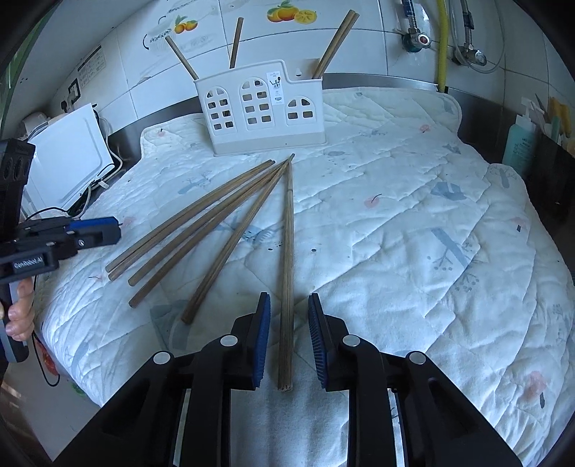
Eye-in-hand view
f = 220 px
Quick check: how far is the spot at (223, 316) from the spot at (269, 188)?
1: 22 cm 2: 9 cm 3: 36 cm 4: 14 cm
4
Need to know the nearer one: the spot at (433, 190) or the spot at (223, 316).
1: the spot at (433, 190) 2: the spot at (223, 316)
2
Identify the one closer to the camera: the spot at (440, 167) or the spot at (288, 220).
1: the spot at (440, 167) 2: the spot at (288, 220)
2
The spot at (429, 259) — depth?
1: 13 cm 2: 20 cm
1
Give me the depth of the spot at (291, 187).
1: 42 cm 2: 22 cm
2
